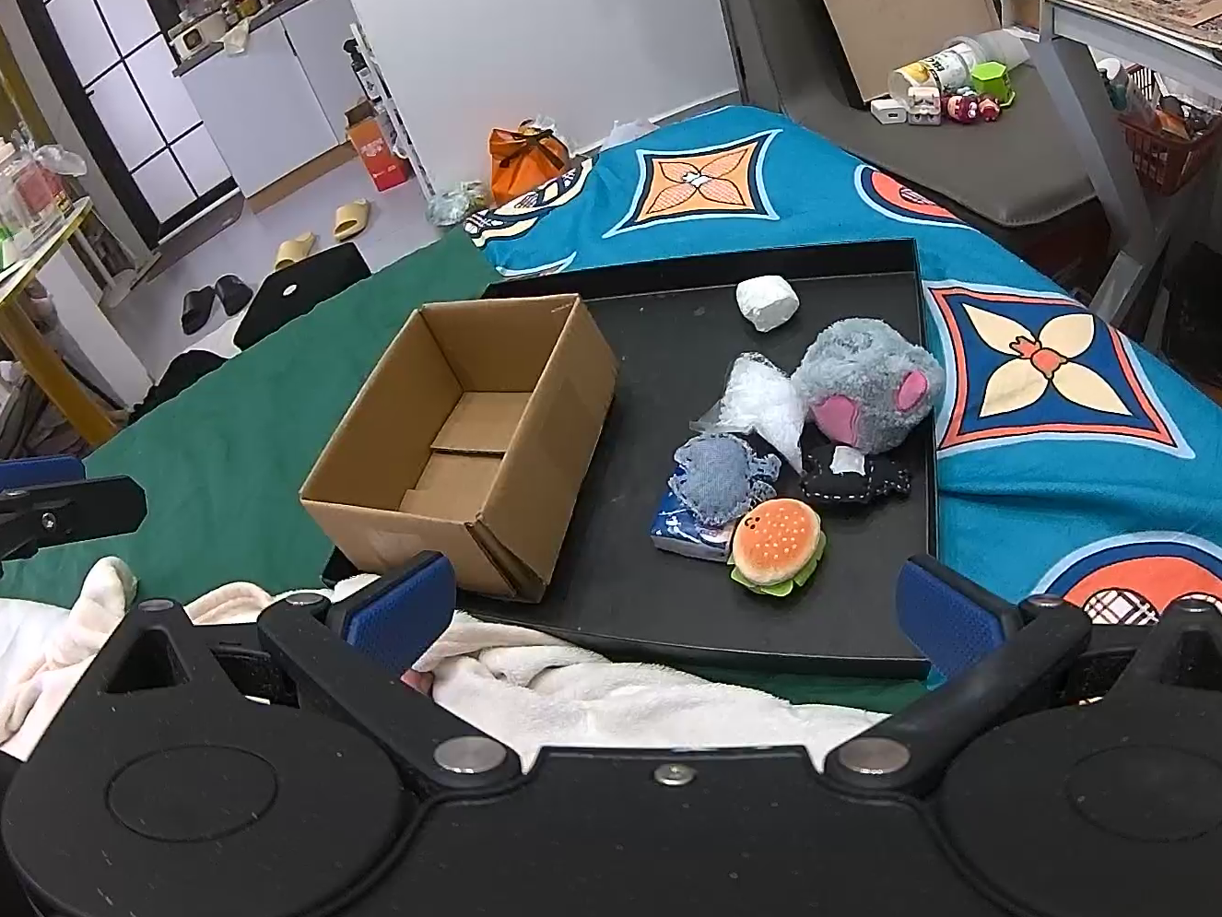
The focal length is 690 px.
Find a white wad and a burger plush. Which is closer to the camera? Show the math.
White wad: at (768, 302), depth ≈ 51.7 cm
Burger plush: at (777, 533), depth ≈ 37.9 cm
Compare the depths: 37.9 < 51.7
Answer: burger plush
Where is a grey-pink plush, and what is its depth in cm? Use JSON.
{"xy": [867, 383], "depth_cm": 38.9}
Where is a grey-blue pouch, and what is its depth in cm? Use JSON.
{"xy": [720, 476], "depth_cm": 40.6}
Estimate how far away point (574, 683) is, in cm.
34.9
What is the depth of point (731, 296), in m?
0.578
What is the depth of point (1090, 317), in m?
0.456
